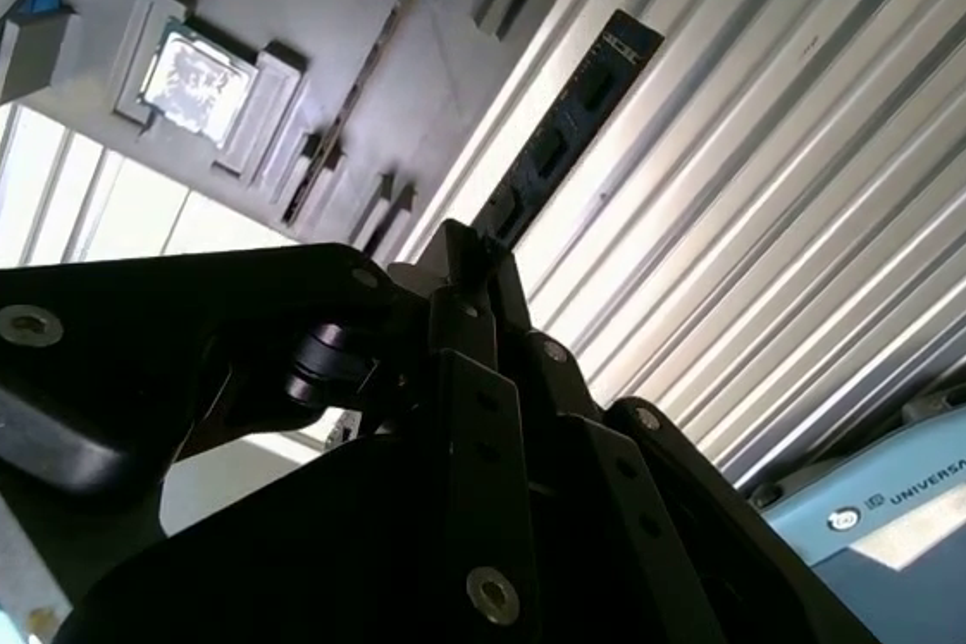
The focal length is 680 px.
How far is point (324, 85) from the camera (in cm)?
27.4
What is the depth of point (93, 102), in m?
0.28
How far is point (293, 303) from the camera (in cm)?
9.7
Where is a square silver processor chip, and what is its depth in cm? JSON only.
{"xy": [198, 85], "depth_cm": 26.3}
